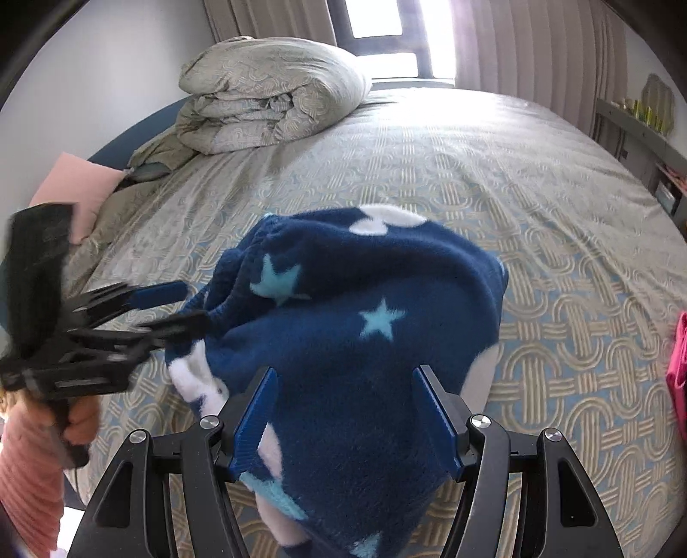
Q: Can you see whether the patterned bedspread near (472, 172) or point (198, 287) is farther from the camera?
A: The patterned bedspread near (472, 172) is the more distant one.
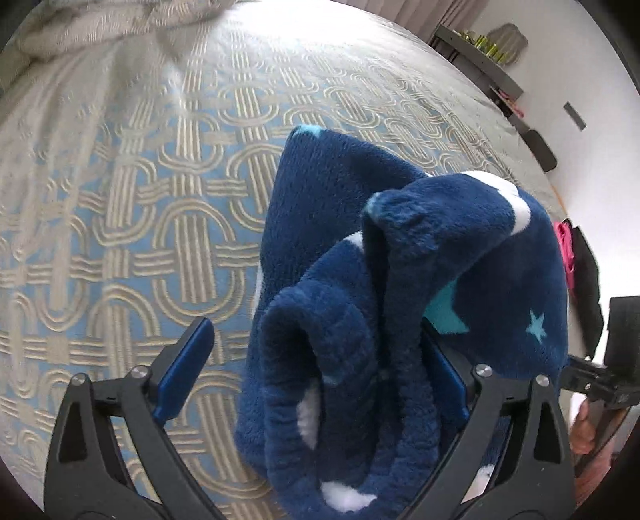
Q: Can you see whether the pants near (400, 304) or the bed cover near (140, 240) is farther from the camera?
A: The bed cover is the more distant one.
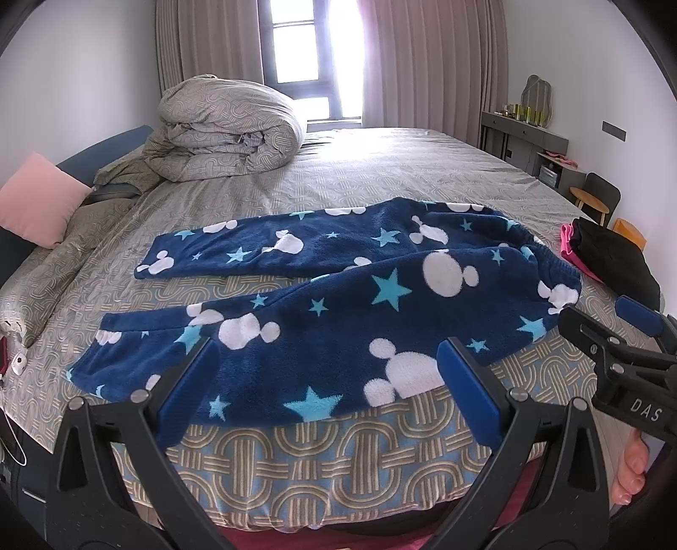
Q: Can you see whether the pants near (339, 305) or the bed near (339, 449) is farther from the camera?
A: The pants is the more distant one.
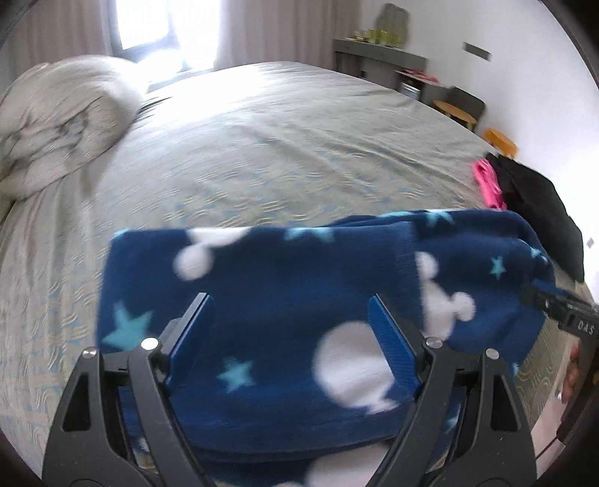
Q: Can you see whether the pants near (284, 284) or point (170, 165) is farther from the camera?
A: Point (170, 165) is the more distant one.
